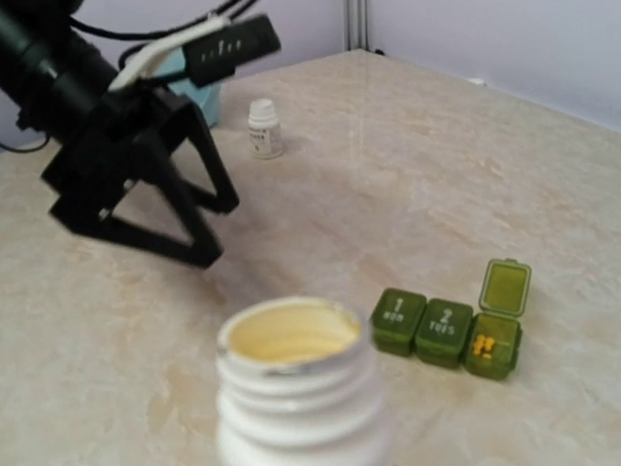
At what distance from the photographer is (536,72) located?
2.233ft

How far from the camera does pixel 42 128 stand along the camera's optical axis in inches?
10.83

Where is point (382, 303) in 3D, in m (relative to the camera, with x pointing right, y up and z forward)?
(0.044, -0.043, 0.316)

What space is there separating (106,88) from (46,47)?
42mm

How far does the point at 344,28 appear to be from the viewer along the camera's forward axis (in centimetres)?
94.5

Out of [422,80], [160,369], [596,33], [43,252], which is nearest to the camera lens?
[160,369]

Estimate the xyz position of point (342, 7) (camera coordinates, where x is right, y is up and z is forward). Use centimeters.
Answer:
(6.1, 42.3, 92.3)

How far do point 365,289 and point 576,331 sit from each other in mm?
148

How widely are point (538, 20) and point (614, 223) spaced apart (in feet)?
1.210

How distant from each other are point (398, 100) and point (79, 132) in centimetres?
50.3

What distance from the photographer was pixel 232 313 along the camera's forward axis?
13.82 inches

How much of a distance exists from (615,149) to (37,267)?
60.4 centimetres

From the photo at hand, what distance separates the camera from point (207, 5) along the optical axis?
0.763m

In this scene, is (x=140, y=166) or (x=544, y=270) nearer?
(x=140, y=166)

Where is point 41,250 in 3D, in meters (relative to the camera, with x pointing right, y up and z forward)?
(-0.239, -0.016, 0.428)

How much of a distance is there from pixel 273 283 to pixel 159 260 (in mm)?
100

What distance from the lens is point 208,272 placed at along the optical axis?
391 millimetres

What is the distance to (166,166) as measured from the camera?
247 mm

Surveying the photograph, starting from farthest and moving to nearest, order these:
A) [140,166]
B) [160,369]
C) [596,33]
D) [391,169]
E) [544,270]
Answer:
[596,33], [391,169], [544,270], [160,369], [140,166]

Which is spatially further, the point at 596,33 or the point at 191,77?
the point at 596,33

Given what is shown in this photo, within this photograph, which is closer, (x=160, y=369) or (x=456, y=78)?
(x=160, y=369)

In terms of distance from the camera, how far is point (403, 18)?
856 millimetres

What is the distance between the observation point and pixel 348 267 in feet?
1.269
